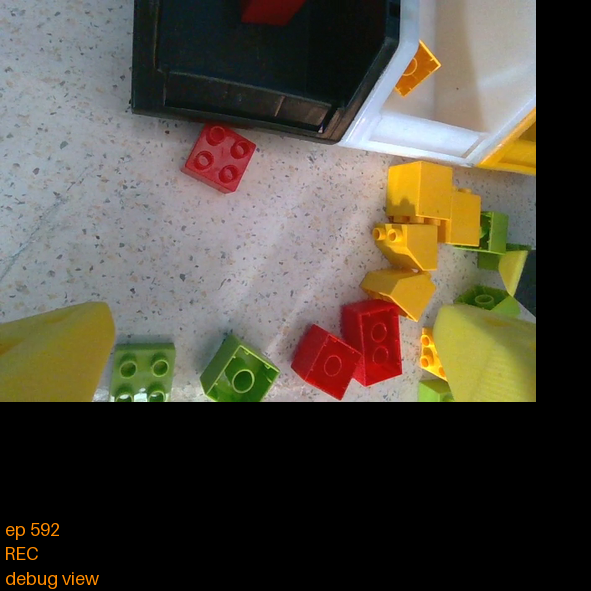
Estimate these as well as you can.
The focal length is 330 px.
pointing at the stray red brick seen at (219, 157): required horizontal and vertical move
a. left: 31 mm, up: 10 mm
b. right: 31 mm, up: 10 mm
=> a
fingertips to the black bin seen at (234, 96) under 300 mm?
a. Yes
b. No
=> a
